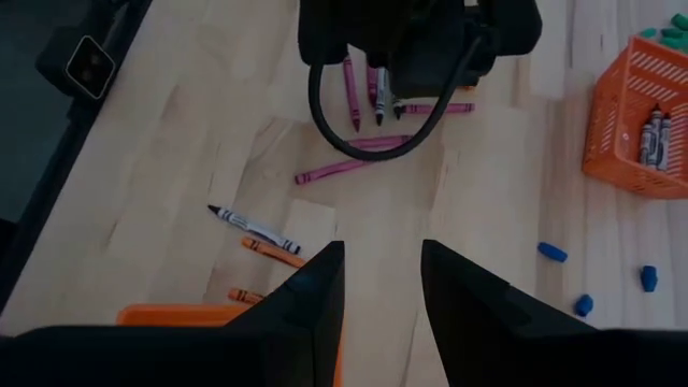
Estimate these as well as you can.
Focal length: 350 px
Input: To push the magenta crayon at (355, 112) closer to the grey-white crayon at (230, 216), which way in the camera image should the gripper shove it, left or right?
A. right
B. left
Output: B
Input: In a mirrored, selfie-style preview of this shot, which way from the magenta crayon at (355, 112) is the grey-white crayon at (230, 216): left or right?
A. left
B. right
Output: B
